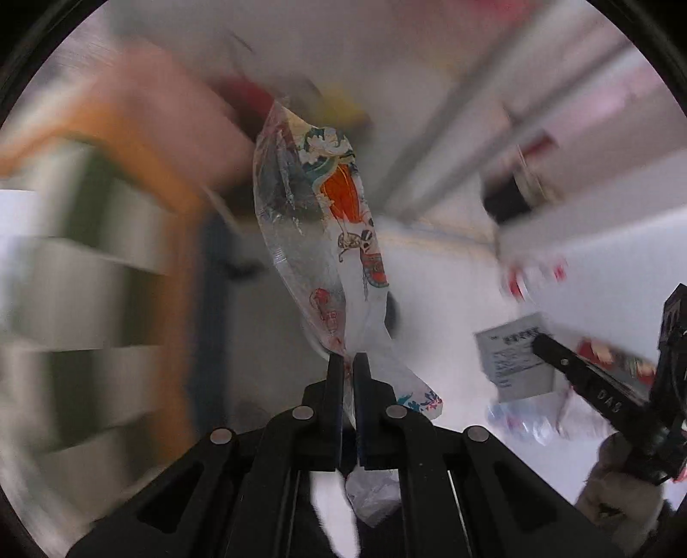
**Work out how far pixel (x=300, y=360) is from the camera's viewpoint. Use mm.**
878 millimetres.

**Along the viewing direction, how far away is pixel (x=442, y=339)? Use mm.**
1013 millimetres.

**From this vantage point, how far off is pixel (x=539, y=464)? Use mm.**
795 millimetres.

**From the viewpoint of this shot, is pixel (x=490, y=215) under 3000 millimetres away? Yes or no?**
Yes.

